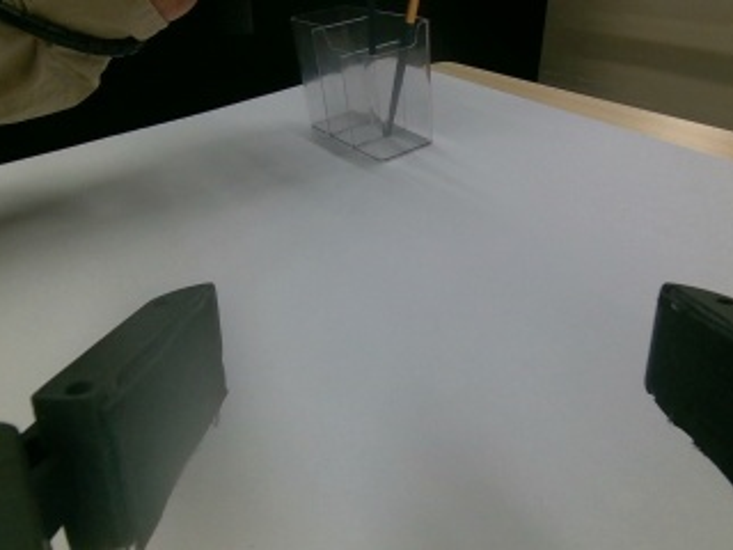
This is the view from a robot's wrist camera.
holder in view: yes
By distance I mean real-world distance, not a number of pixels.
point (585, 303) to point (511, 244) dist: 6.6 centimetres
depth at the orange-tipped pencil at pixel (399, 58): 38.0 centimetres
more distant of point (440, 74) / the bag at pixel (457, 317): not in frame
